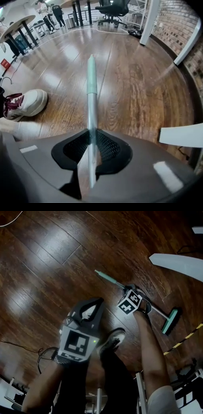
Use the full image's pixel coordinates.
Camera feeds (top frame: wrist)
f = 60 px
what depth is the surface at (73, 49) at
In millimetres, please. 285 mm.
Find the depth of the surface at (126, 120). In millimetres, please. 170 mm.
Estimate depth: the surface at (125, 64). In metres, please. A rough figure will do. 0.25 m.
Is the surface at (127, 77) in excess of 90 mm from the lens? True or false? True.
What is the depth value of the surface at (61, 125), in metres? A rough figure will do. 0.15 m.
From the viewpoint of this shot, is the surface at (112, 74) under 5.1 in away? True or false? False.
